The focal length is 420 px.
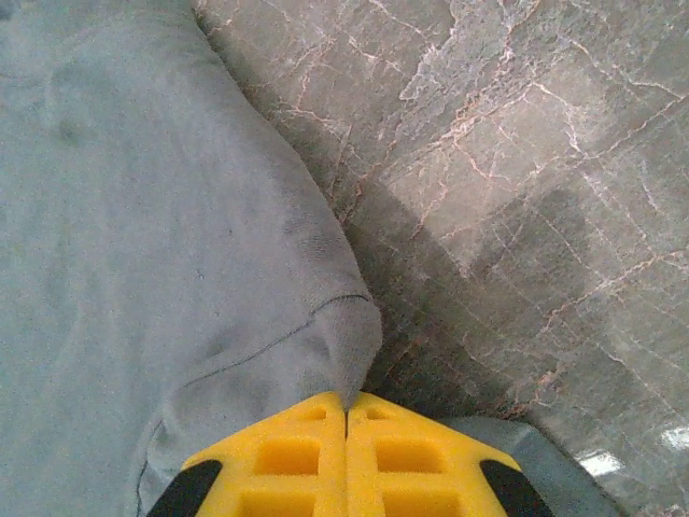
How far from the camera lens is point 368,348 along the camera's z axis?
4.21 inches

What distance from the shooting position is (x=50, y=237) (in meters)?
0.219

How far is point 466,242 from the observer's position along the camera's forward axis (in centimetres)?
14.1

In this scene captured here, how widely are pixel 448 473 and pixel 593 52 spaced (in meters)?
0.125

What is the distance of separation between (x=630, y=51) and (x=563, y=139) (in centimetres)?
2.9

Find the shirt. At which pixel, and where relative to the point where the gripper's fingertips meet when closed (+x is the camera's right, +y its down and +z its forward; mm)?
(129,237), offset (-104, -43, 104)

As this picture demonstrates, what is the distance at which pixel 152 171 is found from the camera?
18.7 cm

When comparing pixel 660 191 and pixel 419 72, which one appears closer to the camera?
pixel 660 191

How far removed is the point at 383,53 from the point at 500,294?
0.093 metres

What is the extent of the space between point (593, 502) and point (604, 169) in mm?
101

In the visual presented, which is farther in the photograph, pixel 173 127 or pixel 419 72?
pixel 173 127

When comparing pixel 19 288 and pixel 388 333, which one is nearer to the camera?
pixel 388 333

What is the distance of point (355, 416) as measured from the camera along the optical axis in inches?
3.09

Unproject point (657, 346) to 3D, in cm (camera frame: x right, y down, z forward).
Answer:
(9.0, 2.7, 12.1)

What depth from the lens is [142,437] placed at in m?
0.202

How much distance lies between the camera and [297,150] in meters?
0.164

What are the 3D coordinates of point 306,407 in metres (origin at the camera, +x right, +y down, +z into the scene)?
(-0.008, 0.030, 0.082)

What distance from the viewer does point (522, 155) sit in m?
0.132
